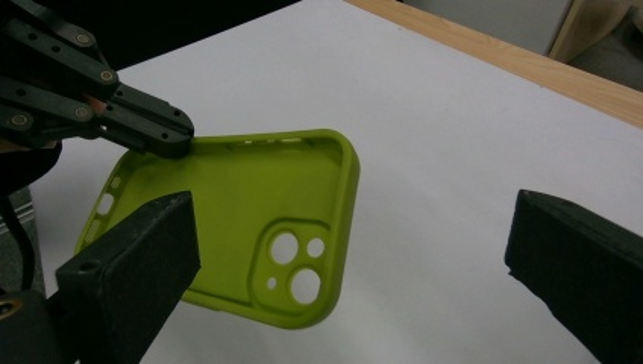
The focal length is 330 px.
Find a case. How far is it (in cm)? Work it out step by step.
Position in the image: (250, 220)
Endpoints: (198, 304), (243, 135)
Apparent size = √((243 − 198)² + (304 − 135)²) = 175 px
True size ≈ 7.5 cm
Depth = focal length × true size / apparent size = 330 × 7.5 / 175 = 14.1 cm
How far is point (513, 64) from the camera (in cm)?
42.9
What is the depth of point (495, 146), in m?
0.311
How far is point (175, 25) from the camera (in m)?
0.888
